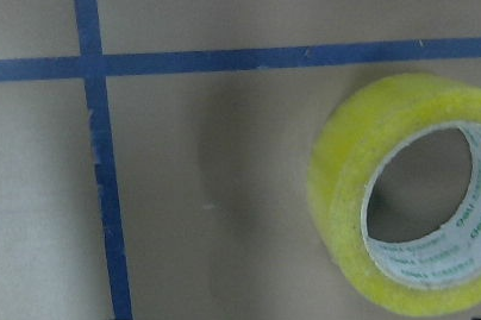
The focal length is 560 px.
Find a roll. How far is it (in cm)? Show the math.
Pixel: (449, 270)
Edge pixels: (399, 313), (459, 82)
Size in pixels = sqrt((459 - 399)**2 + (313 - 82)**2) = 239 px
Actual size ~ 11.3 cm
Distance from the camera = focal length * actual size / size in pixels = 560 * 11.3 / 239 = 26.5 cm
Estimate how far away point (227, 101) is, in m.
0.275
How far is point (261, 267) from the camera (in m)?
0.308
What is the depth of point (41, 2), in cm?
24.7
